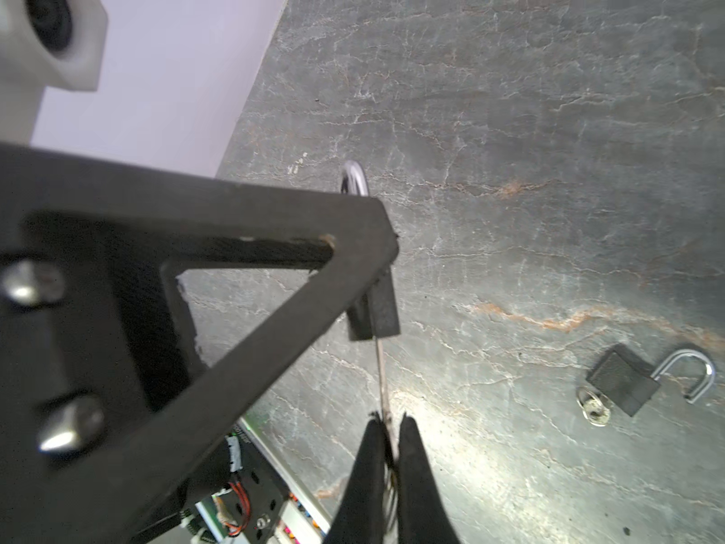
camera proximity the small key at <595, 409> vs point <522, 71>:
The small key at <595, 409>.
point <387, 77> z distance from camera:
343 mm.
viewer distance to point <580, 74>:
238 mm.
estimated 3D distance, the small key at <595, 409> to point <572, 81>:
247 mm.
